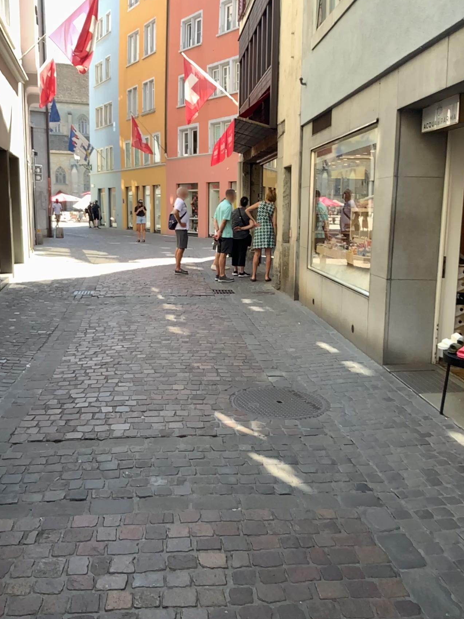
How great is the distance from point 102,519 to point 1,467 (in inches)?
33.6

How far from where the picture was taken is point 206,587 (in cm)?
218

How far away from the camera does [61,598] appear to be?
6.92ft

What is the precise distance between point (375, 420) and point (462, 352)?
0.77 meters

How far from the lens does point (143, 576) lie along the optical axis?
2.23m

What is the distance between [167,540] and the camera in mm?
2472

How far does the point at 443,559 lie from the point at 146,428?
6.35ft

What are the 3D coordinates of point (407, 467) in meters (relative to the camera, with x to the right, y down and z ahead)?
(0.98, 0.87, 3.26)

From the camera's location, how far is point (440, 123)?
440 centimetres

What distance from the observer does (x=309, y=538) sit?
253cm

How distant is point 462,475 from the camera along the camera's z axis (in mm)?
3156

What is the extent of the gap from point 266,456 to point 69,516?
1169 mm

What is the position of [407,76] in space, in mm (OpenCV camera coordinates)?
(1393, -1843, 4585)

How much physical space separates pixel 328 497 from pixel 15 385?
2726mm

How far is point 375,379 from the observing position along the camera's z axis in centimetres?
489

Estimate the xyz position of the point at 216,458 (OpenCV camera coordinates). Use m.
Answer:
(-0.08, 0.84, 3.31)

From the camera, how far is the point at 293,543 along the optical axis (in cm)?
248
